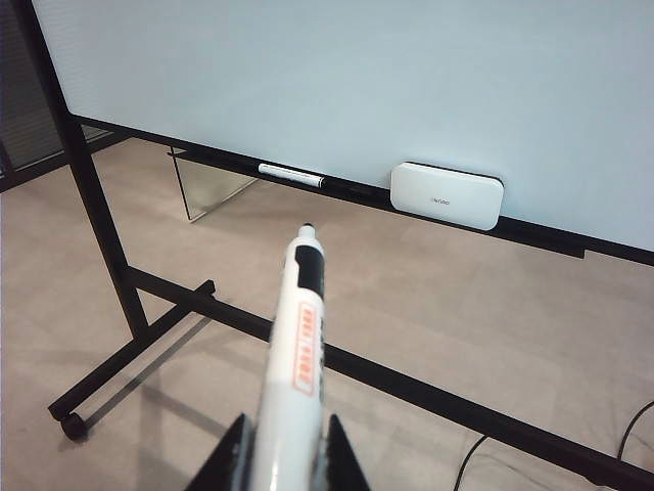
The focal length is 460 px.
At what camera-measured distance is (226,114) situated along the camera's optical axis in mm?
682

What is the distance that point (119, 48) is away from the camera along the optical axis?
2.391ft

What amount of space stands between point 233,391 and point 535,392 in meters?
0.76

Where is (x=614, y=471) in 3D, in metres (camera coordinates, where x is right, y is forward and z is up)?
(0.389, 0.642, -0.314)

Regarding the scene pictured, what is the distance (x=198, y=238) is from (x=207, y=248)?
0.285 ft

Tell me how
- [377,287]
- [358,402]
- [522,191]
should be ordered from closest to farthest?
[522,191] → [358,402] → [377,287]

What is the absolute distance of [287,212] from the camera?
6.453ft

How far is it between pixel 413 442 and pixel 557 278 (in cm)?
79.3

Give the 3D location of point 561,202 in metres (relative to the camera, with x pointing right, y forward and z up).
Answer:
(0.243, 0.497, 0.045)

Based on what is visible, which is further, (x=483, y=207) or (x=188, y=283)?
(x=188, y=283)

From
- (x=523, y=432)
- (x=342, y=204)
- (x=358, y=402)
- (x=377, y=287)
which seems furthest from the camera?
(x=342, y=204)

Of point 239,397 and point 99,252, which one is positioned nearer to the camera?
point 239,397

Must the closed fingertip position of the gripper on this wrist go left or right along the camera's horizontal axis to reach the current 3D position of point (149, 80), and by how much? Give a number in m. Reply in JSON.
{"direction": "left", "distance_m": 0.277}

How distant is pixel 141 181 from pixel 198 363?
1.32 meters

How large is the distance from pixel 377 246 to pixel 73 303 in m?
1.05

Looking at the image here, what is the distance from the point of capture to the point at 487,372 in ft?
3.99

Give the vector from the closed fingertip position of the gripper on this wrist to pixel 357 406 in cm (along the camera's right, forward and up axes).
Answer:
(6.8, 104.7, -36.2)

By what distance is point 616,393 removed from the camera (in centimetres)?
114.6

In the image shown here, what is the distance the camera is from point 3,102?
2159 millimetres

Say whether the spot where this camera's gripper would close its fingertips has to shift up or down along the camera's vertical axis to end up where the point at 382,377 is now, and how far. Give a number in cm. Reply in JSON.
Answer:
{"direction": "down", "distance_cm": 19.3}

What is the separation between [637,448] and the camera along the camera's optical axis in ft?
3.35

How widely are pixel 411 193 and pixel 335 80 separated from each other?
16.5 centimetres

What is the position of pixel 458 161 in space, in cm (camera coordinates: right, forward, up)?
(14.4, 53.4, 9.5)

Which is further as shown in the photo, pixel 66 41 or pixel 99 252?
pixel 99 252

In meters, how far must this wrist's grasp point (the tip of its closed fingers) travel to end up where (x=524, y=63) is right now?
0.46

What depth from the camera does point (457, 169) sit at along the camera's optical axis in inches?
21.23

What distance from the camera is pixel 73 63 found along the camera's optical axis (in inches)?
31.80
